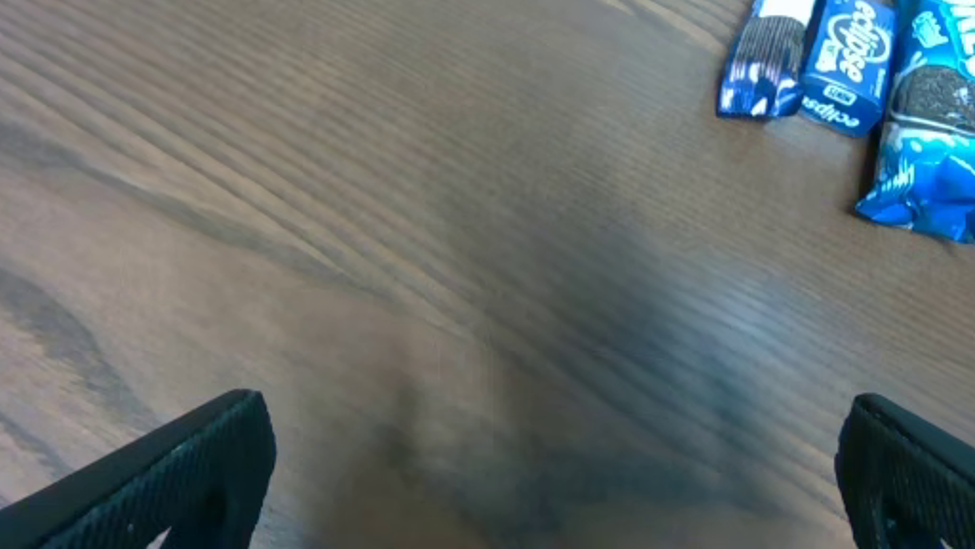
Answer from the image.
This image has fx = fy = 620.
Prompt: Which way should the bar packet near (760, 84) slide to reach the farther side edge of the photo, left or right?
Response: Left

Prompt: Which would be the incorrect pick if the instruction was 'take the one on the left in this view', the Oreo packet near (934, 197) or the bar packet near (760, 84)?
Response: The Oreo packet

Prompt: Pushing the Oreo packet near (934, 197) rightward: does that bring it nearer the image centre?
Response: No

